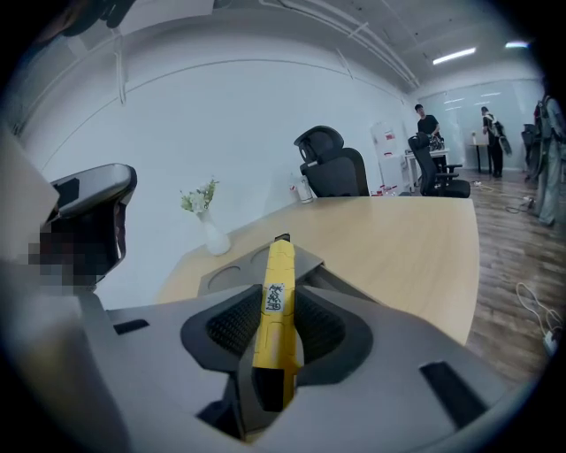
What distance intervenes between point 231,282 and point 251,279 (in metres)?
0.045

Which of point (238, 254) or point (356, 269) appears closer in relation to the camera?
point (356, 269)

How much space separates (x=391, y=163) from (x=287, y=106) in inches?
55.49

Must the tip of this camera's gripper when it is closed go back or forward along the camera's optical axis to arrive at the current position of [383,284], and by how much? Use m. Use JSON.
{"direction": "forward", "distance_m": 0.060}

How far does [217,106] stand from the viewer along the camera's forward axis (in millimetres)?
710

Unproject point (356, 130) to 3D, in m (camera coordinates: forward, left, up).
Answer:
(1.263, -0.883, 1.085)

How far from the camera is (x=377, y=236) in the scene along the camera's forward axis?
0.280m

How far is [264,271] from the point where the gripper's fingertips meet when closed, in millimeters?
142

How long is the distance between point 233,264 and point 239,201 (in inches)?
25.53

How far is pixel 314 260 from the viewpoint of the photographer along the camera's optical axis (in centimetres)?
22.0

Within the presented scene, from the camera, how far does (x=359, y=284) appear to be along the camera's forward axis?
18.8 cm

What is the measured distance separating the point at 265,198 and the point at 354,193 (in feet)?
1.911

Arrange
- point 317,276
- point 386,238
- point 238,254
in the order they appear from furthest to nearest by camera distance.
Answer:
point 238,254 → point 386,238 → point 317,276

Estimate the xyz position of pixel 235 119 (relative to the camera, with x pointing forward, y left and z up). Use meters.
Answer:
(0.779, 0.326, 0.736)

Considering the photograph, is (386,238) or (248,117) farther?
(248,117)

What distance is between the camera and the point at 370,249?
25.5 cm

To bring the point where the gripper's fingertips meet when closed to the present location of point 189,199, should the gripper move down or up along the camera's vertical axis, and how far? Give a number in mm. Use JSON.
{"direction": "up", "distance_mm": 140}

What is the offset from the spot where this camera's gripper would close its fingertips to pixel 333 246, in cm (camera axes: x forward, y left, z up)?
(21.4, -13.8, -0.7)

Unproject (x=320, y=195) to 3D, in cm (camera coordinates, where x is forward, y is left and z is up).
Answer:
(93.8, -28.3, 20.1)

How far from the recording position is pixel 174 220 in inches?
28.46

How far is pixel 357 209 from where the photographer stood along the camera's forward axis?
1.568 ft

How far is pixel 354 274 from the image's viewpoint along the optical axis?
212mm

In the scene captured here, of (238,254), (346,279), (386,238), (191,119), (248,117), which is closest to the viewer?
(346,279)

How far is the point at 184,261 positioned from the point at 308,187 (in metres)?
0.863

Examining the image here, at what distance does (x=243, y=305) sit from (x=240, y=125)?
3.519 feet

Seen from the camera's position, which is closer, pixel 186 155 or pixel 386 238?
pixel 386 238

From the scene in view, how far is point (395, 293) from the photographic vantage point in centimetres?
14.3
